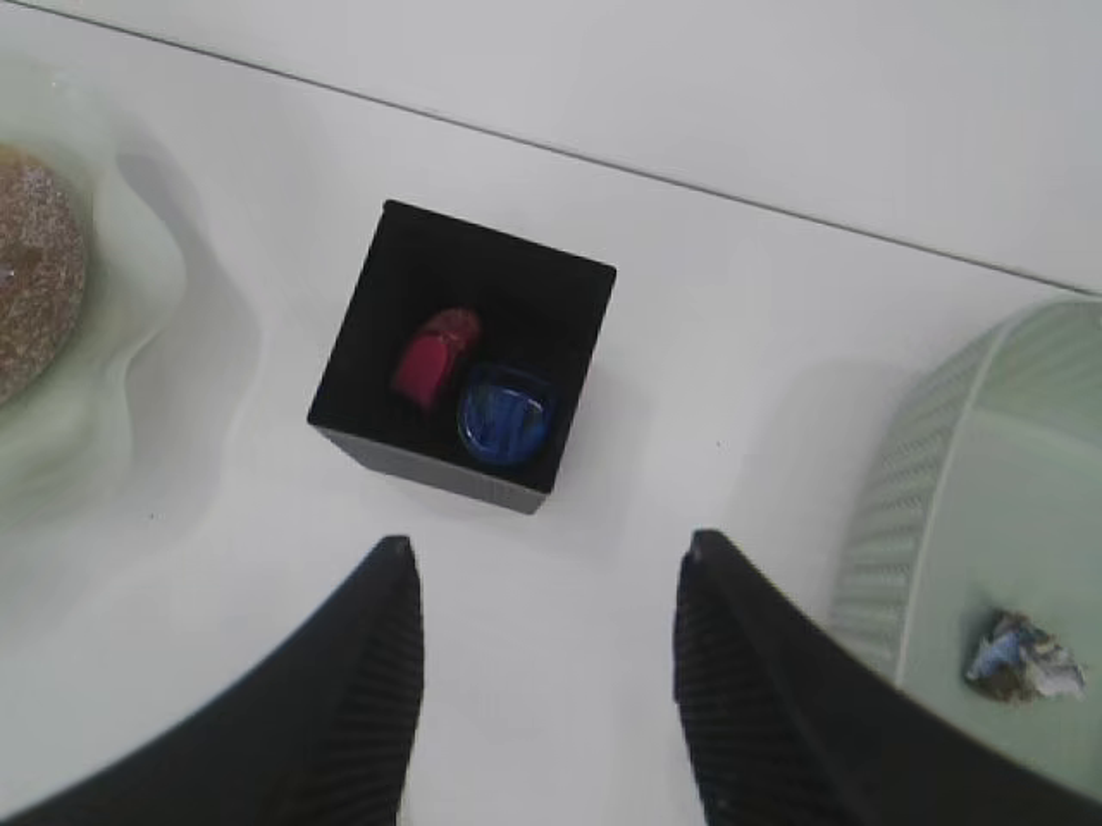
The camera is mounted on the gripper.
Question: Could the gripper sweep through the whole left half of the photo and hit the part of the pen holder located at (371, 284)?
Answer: yes

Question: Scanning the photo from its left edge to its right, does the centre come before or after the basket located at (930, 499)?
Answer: before

